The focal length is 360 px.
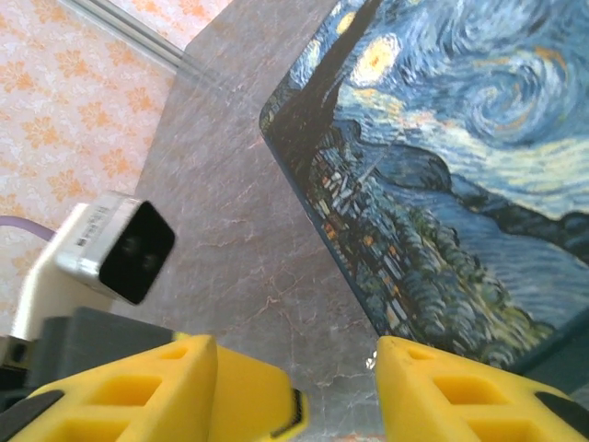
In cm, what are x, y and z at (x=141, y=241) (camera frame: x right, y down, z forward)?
(-7.3, 1.1, 16.7)

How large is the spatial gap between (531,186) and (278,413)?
3.68 inches

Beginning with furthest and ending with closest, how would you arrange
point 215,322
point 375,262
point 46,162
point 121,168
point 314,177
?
point 121,168, point 46,162, point 215,322, point 314,177, point 375,262

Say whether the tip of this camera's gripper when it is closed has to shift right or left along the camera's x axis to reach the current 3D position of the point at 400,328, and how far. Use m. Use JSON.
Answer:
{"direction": "right", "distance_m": 0.029}

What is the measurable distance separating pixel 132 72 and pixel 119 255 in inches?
26.93

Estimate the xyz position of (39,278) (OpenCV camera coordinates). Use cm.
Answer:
(-10.0, 2.3, 13.8)

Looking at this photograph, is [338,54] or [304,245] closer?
[338,54]

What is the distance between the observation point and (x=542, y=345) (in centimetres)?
7.6

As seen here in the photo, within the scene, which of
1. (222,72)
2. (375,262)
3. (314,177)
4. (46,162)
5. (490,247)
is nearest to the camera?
(490,247)

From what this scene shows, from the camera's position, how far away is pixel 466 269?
0.306ft

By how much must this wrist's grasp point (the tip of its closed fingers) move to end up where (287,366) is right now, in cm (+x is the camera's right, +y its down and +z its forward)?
(-0.7, 5.9, 13.3)

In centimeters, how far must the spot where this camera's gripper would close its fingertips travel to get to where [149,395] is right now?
3.7

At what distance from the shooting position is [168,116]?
0.62 meters

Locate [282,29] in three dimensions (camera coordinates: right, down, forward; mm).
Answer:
(-17, -212, 401)

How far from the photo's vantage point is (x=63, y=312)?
0.14 meters

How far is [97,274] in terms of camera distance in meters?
0.15

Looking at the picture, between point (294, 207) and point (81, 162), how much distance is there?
54.0 centimetres

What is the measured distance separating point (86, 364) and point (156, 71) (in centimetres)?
76.9

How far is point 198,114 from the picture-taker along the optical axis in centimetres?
51.6

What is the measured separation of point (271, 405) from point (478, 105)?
10.7 cm

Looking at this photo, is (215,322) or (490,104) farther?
(215,322)

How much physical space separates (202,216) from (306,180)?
26.4 cm

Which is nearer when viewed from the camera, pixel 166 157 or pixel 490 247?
pixel 490 247

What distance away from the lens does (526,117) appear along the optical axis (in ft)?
0.30

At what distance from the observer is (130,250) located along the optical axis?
6.31 inches

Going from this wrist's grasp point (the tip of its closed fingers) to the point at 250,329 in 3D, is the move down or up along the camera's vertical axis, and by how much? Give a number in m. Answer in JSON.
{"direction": "down", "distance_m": 0.047}

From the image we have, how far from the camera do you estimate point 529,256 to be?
83mm
